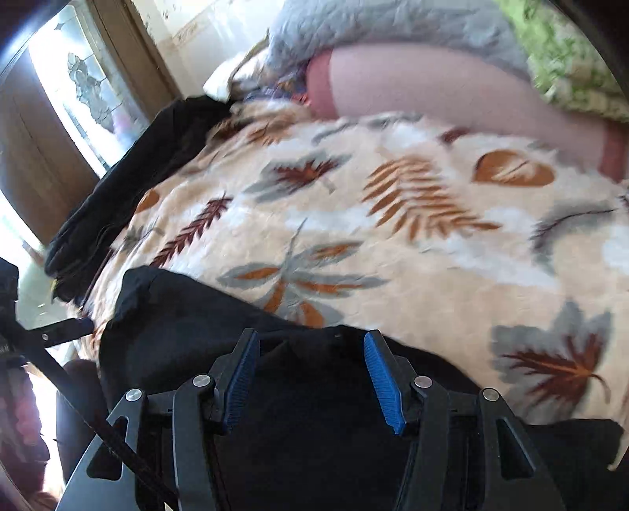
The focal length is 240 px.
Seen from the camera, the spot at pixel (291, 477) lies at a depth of 10.8cm.
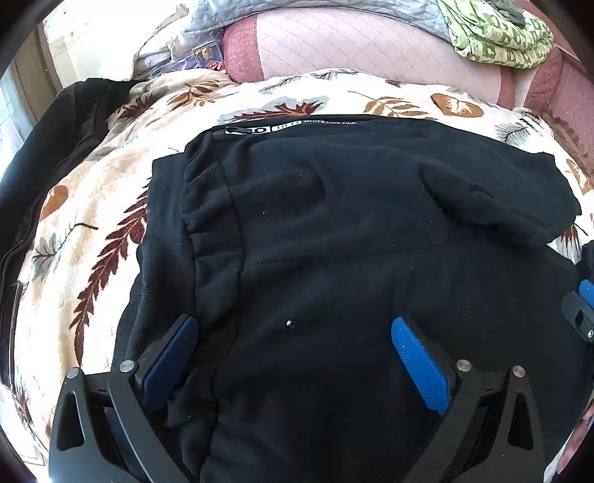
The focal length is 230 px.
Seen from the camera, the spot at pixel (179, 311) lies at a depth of 10.7cm.
